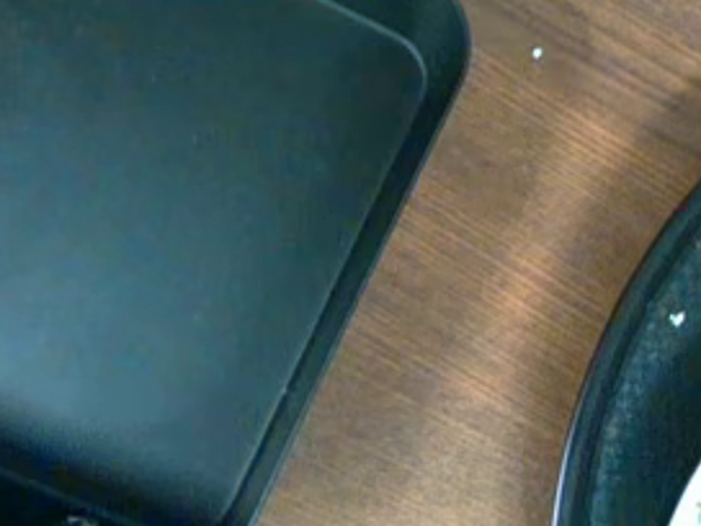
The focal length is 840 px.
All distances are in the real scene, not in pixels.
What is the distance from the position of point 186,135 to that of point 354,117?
0.163ft

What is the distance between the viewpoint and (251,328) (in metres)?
0.263

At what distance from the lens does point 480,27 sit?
26.4 centimetres

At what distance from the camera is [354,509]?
10.29 inches

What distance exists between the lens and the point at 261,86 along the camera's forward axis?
265 mm

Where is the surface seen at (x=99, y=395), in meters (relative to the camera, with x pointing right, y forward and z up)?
(-0.071, 0.264, -0.039)

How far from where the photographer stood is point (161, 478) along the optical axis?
26.3 centimetres

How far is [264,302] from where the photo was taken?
0.862ft

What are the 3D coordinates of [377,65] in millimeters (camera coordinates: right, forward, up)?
(9, 263, 61)

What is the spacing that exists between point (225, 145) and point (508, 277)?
0.095 meters

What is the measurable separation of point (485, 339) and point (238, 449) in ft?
0.266

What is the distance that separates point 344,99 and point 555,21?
7.2cm

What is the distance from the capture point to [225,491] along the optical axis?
0.857 feet

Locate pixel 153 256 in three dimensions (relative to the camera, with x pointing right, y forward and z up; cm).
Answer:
(-5.6, 26.5, 0.2)

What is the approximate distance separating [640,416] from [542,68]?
0.379 ft

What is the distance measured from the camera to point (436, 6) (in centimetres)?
23.3

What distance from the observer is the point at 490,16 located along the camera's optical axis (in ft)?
0.867

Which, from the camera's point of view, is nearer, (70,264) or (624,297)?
(624,297)

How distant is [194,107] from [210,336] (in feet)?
0.226

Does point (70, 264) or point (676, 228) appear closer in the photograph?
point (676, 228)
